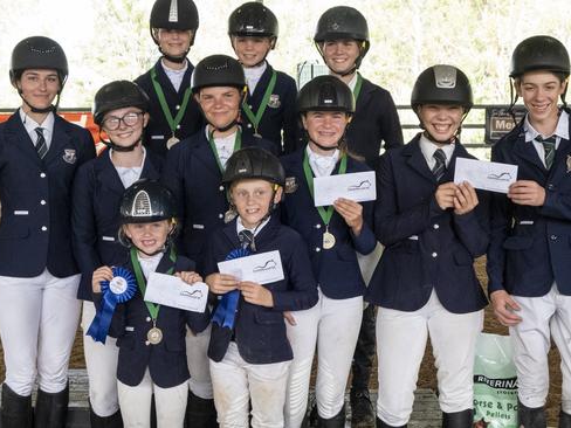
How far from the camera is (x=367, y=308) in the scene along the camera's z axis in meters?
3.96

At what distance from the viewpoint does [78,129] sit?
3634 millimetres

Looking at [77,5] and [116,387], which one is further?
[77,5]

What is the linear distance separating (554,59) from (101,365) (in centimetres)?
222

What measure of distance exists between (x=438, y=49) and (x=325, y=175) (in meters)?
15.7

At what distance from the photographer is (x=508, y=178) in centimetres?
313

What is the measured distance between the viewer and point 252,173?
10.2 ft

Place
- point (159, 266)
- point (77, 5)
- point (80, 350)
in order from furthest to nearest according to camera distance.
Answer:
1. point (77, 5)
2. point (80, 350)
3. point (159, 266)

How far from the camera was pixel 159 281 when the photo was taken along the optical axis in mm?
3094

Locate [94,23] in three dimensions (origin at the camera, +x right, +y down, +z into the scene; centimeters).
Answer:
(-421, -418, 1777)

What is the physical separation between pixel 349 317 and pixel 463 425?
0.64m

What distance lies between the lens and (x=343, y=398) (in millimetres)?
3429

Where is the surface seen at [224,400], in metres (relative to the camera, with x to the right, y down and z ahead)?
(-0.24, 0.74, 3.21)

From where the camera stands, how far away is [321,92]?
3357 mm

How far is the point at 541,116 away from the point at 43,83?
210 centimetres

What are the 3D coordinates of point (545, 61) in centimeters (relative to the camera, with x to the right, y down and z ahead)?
(103, -60, 318)

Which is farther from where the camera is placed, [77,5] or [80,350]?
[77,5]

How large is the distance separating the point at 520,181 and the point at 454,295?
0.51 metres

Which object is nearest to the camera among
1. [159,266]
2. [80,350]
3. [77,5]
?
[159,266]

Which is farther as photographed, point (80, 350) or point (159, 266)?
point (80, 350)

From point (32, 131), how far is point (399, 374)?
188 centimetres

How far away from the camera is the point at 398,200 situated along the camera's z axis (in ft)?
10.9

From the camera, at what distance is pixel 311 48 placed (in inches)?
674
